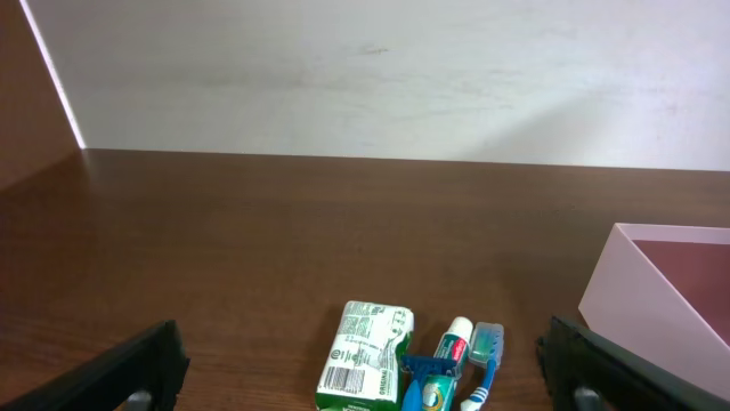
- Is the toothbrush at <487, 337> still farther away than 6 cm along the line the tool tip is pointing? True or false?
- true
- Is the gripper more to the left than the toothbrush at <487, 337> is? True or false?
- true
